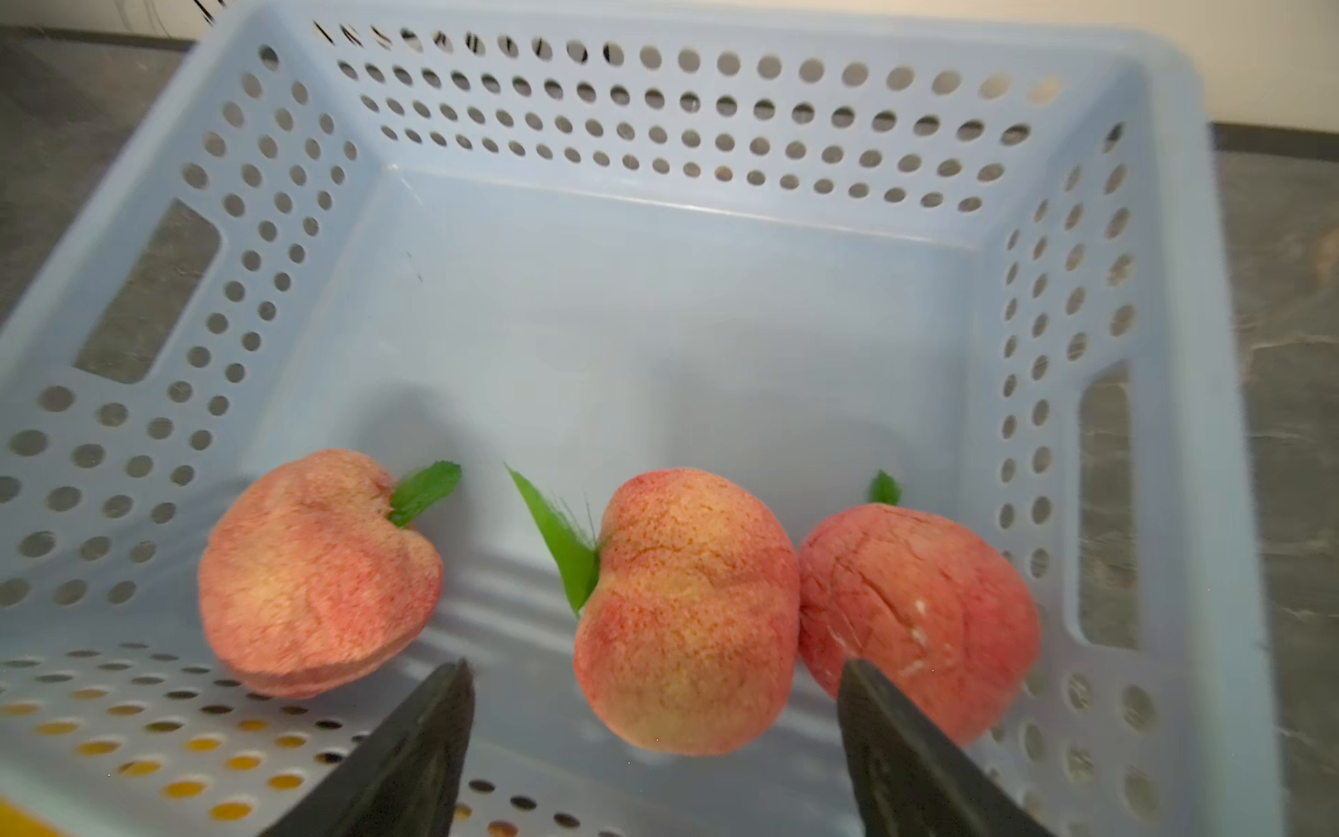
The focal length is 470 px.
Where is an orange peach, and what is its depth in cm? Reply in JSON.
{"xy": [913, 600], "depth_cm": 11.8}
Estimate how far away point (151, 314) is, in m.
0.255
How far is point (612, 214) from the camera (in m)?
0.236
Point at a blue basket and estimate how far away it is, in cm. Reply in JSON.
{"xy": [783, 251], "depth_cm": 21.9}
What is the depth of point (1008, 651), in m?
0.115
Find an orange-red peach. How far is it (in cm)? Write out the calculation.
Position in the image: (318, 582)
Edges: (256, 482), (366, 674)
Apparent size = √((366 - 256)² + (674 - 482)²) = 221 px
True size ≈ 6.8 cm
Distance = focal length × true size / apparent size = 470 × 6.8 / 221 = 14.5 cm
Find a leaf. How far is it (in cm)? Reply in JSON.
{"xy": [425, 486], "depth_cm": 18.5}
